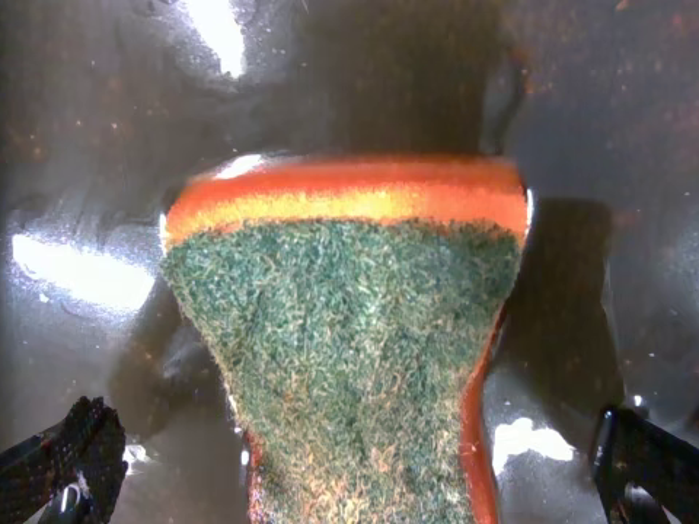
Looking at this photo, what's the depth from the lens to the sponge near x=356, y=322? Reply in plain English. 7.9 cm.
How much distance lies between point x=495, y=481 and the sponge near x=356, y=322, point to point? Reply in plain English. About 6.0 cm apart.
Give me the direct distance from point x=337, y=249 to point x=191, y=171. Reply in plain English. Straight line: 3.3 cm.
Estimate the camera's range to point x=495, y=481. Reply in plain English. Estimated at 10.9 cm.
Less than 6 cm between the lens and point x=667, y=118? no
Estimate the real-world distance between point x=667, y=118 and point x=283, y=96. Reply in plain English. Roughly 6.5 cm in a straight line.
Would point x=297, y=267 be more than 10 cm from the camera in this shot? no
